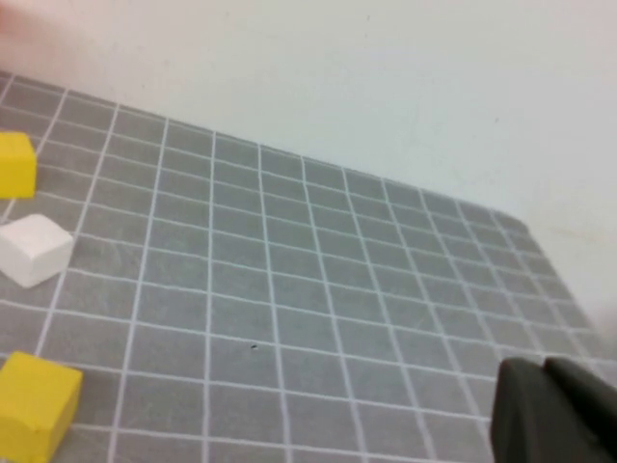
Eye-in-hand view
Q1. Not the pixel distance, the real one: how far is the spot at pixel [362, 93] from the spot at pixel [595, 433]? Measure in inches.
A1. 21.4 inches

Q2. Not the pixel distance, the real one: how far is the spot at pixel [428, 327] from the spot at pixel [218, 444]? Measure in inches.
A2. 8.5 inches

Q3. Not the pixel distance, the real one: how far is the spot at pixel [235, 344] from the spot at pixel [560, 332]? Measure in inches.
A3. 12.6 inches

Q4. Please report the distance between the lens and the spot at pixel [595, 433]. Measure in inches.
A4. 3.5 inches

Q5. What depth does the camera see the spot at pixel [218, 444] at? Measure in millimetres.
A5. 326 millimetres

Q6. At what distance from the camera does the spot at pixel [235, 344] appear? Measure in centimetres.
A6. 39.0 centimetres

